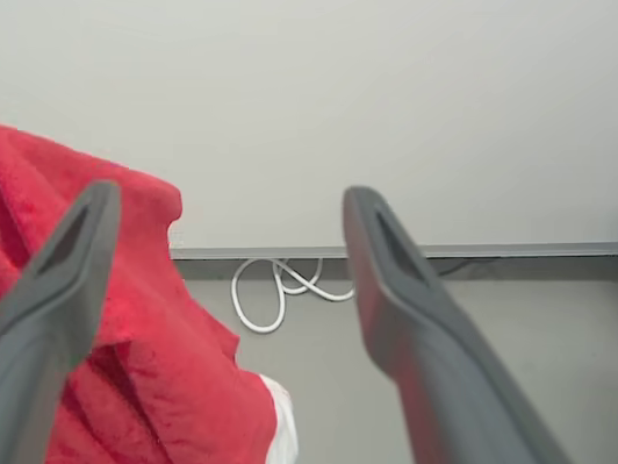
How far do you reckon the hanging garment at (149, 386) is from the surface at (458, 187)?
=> approx. 60.3cm
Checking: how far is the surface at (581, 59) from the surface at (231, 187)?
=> approx. 42.9cm
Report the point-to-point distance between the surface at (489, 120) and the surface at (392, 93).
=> approx. 11.2cm
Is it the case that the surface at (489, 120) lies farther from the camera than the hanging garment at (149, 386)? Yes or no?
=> yes
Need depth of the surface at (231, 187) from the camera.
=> approx. 75.4cm
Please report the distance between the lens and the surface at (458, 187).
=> approx. 71.6cm
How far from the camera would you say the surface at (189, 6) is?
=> approx. 60.4cm
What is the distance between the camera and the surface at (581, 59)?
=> approx. 60.5cm
